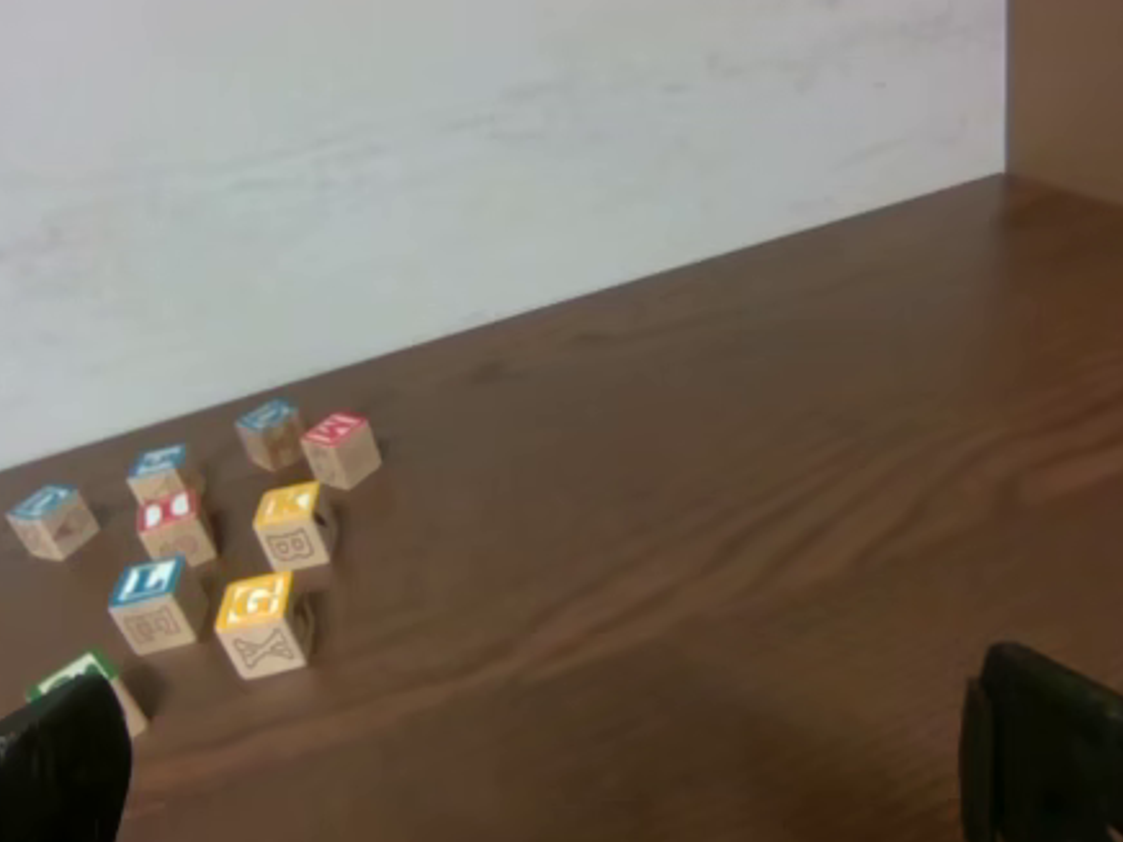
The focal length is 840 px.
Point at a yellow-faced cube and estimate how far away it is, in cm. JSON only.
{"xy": [264, 621], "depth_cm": 34.8}
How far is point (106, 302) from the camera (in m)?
0.566
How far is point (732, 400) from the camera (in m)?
0.480
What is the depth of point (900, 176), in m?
0.681
